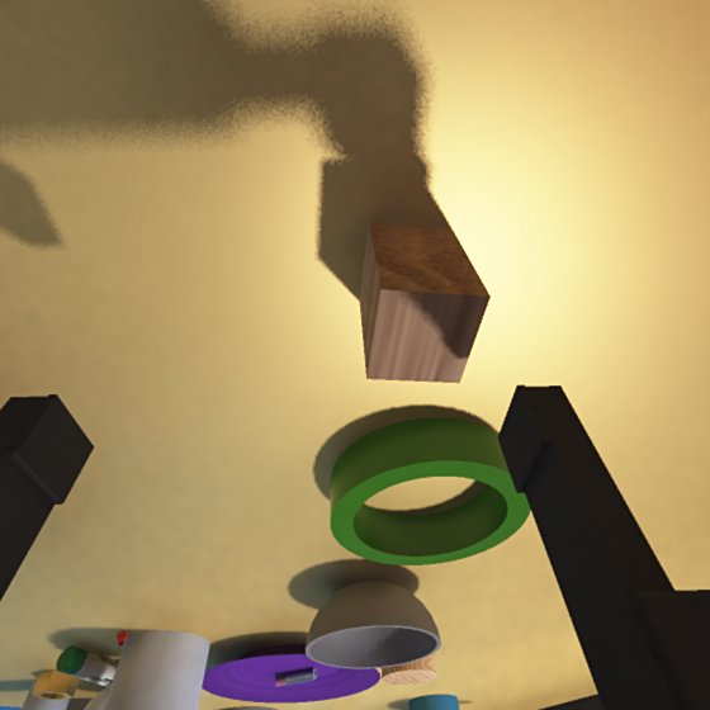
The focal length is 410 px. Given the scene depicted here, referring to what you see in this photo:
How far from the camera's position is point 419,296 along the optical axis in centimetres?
9.9

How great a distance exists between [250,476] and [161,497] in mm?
53

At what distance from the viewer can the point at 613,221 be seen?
13.2 centimetres

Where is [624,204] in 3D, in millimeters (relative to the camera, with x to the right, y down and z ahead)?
(85, -47, 128)

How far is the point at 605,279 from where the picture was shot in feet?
0.477

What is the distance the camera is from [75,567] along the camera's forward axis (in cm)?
26.8

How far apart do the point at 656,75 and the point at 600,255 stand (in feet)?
0.168

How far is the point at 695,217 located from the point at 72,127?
0.187 m

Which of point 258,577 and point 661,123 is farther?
point 258,577

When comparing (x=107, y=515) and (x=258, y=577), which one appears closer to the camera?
(x=107, y=515)

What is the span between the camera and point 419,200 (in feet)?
0.410

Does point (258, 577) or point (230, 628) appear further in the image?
point (230, 628)

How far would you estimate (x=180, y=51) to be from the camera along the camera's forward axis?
3.92 inches

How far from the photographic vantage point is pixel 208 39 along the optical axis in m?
0.098

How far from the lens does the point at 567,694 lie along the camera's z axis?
57.0 cm

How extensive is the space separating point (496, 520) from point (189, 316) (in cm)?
17.8

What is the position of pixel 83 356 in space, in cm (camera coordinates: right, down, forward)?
(-10.5, 0.1, 15.8)
